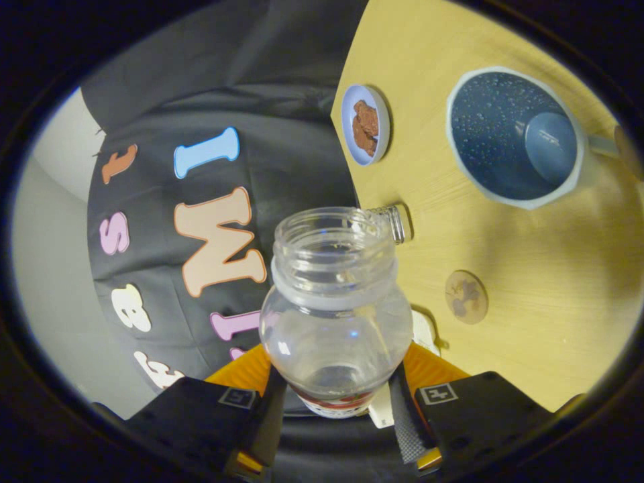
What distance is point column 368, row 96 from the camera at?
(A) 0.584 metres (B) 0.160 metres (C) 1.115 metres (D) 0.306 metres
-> (D) 0.306 metres
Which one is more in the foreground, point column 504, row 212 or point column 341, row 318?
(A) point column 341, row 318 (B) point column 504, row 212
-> (A) point column 341, row 318
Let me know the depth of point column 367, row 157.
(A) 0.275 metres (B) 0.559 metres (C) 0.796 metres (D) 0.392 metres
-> (D) 0.392 metres
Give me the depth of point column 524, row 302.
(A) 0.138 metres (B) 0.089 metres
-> (A) 0.138 metres
